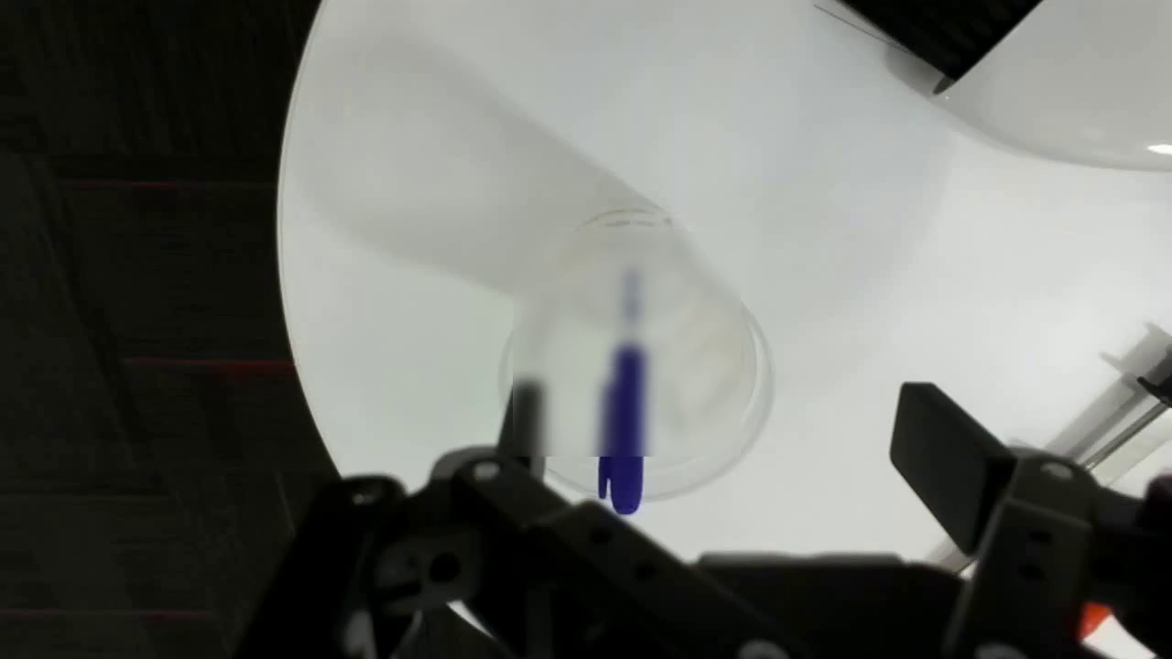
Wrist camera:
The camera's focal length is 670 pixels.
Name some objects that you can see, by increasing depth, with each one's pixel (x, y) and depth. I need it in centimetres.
- white glossy object: [1087, 81]; 27.4 cm
- white glossy object: [876, 243]; 31.6 cm
- clear plastic cup: [623, 277]; 32.1 cm

